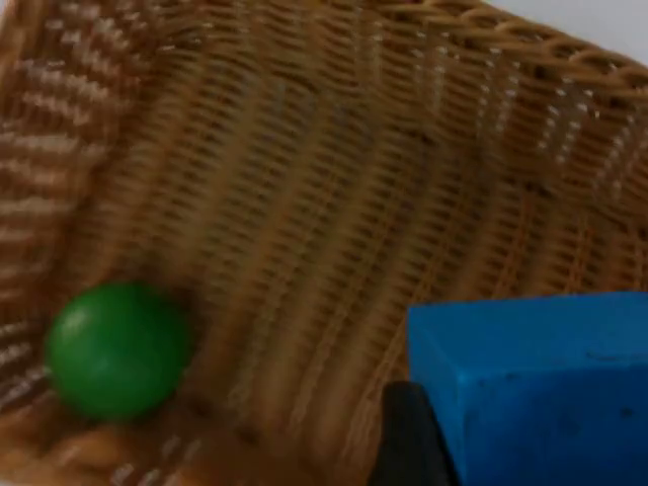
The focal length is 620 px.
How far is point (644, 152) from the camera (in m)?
0.191
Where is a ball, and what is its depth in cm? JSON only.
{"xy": [117, 346], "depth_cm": 18.8}
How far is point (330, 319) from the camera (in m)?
0.225
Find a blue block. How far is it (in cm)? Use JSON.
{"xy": [534, 382], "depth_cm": 8.5}
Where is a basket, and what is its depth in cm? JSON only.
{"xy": [311, 167], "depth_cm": 23.6}
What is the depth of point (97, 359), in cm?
18.8
